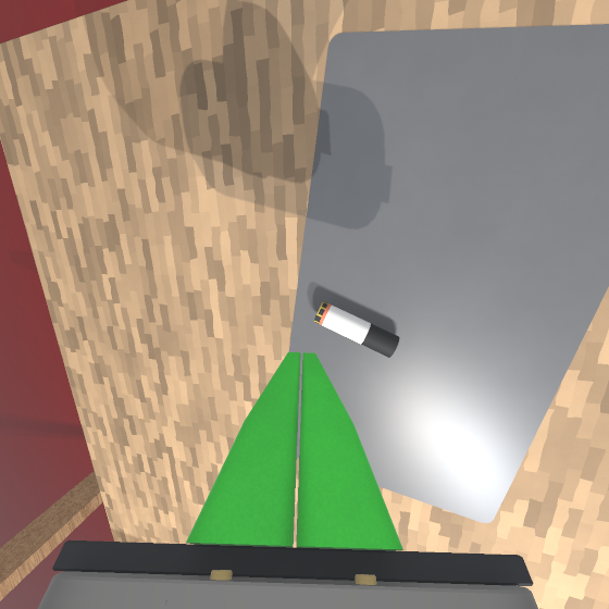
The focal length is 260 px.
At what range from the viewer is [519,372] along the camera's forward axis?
0.620 feet

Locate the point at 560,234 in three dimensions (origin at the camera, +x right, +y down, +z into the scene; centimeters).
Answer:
(16.2, -4.4, 16.3)

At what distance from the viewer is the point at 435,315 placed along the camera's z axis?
195 mm

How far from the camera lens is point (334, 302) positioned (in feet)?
0.701

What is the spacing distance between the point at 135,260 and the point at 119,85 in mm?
147

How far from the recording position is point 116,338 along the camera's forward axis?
294mm

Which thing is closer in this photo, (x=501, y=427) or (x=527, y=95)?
(x=527, y=95)

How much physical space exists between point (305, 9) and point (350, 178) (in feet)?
0.360

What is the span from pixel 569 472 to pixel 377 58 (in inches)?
12.92

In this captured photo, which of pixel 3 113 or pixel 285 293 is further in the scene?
pixel 3 113

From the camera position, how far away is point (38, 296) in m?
1.366

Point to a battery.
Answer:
[357,330]

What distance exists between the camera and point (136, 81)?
212 millimetres

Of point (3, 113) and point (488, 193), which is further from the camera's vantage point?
point (3, 113)

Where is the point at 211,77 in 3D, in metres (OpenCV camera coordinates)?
(-0.071, -0.172, 0.196)

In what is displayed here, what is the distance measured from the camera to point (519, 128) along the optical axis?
6.12 inches

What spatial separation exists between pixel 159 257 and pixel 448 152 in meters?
0.254

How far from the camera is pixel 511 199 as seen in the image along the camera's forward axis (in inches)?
6.49
